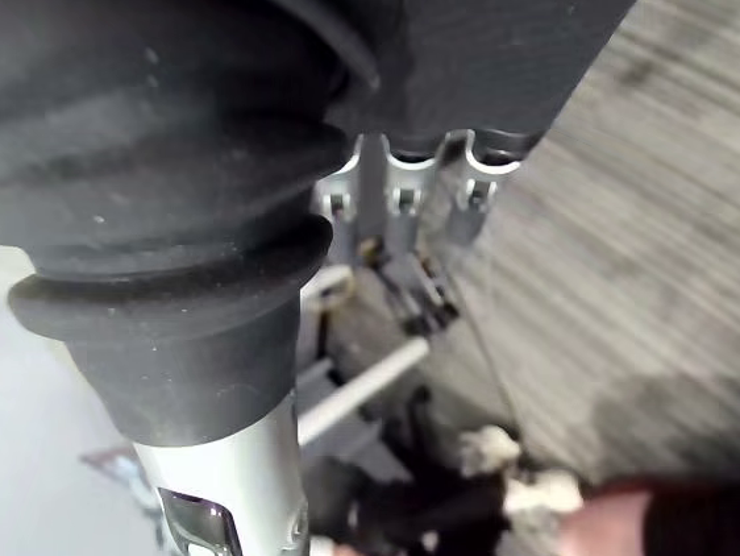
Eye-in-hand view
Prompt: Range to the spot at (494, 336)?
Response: about 103.7 centimeters

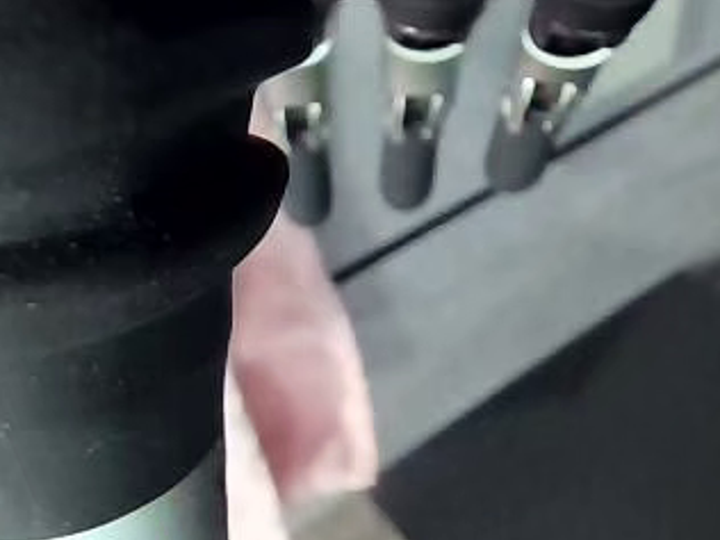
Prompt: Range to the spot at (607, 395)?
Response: about 57.6 centimeters

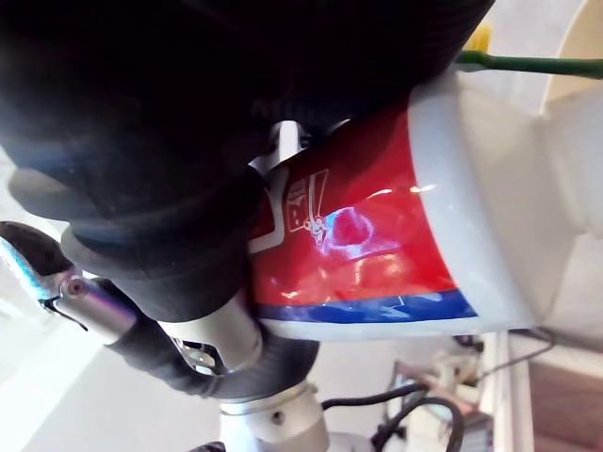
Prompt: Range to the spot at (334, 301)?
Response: about 8.3 centimeters

